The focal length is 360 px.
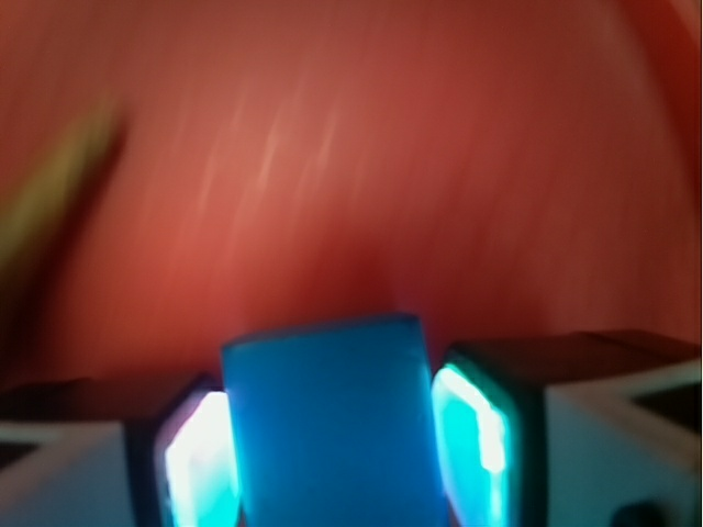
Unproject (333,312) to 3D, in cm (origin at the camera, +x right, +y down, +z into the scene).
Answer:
(0.0, 1.0, 8.6)

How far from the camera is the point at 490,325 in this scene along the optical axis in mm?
88

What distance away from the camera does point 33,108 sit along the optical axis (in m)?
0.079

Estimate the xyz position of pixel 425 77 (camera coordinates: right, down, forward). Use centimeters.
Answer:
(2.2, -4.5, 8.3)

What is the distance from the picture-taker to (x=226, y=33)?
8.1 cm

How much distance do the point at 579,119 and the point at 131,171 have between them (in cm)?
10.9

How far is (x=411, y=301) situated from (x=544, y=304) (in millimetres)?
34

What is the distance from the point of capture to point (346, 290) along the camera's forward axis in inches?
3.37

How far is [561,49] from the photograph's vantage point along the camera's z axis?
0.084m

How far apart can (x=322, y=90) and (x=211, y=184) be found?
3.4cm

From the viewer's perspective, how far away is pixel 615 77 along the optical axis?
8.5cm

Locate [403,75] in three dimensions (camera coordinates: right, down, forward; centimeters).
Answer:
(1.6, -4.5, 8.3)

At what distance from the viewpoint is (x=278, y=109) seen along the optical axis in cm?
8.2

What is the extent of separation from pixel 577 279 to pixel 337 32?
0.273 ft

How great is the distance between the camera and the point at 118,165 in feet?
0.266

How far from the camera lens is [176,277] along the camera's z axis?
84 millimetres

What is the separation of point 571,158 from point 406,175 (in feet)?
0.137
